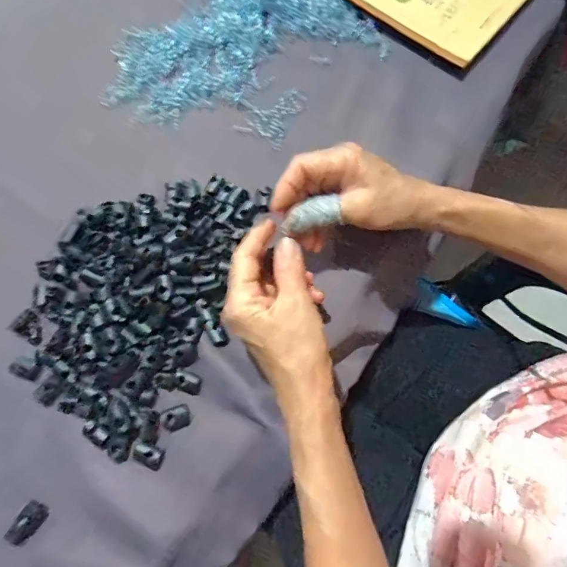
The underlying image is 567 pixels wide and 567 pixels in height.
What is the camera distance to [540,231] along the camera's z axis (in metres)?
0.315

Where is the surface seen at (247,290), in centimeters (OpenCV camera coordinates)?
(-2.3, 0.4, 30.1)

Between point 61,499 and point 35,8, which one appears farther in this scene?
point 35,8

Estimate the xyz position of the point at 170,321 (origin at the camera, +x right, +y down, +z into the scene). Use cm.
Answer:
(-9.0, 2.9, 37.0)

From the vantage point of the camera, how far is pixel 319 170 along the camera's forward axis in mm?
312

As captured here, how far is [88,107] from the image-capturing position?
66.1 centimetres

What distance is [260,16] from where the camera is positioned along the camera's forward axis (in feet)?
1.424

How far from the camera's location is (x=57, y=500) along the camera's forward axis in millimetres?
354

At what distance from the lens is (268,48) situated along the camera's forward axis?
0.437 m

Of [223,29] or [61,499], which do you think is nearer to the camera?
[61,499]

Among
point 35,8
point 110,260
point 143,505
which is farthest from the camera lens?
point 35,8

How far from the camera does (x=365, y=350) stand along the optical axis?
41.0 cm

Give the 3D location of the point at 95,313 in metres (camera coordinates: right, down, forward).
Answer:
(-0.150, 0.022, 0.375)

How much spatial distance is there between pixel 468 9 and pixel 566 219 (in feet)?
0.851

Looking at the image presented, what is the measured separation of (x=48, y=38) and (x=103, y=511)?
583mm

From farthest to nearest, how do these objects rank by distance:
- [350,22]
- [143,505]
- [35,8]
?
[35,8]
[350,22]
[143,505]

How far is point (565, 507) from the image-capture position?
263 mm

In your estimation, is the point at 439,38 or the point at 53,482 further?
the point at 439,38

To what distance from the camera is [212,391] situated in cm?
35.8

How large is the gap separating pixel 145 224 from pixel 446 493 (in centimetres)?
32.5

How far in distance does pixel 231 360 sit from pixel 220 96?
256mm

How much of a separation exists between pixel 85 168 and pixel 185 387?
1.572ft

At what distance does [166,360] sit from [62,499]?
0.119 meters
